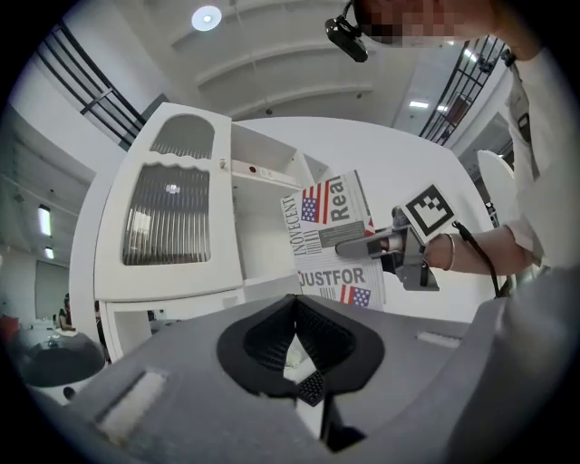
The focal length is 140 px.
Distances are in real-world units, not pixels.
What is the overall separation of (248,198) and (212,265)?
13.35 inches

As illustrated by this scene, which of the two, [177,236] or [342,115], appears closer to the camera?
[177,236]

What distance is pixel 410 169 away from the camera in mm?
1020

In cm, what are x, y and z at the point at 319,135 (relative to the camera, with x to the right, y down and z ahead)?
(31.1, -104.4, 130.9)

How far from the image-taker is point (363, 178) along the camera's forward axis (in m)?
1.028

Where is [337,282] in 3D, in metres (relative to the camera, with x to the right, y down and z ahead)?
(0.097, 0.108, 0.267)

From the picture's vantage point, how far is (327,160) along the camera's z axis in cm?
113.7

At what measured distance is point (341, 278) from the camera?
262 mm

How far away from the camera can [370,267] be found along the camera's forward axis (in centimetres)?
23.2

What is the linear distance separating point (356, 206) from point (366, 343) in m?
0.229

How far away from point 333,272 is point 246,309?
0.224 meters

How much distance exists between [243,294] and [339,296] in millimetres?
209

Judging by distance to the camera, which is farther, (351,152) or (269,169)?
(351,152)

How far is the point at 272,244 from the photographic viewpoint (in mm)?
668

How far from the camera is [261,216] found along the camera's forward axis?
0.689 m

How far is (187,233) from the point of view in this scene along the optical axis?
0.818ft

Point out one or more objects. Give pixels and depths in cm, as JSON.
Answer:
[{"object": "book", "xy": [332, 239], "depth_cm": 26.4}]

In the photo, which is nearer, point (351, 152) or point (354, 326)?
point (354, 326)
